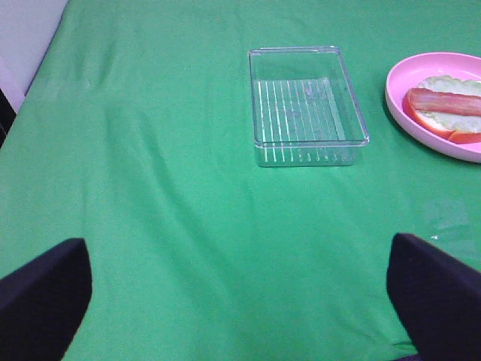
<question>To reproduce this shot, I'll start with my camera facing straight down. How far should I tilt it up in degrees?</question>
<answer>Approx. 37°</answer>
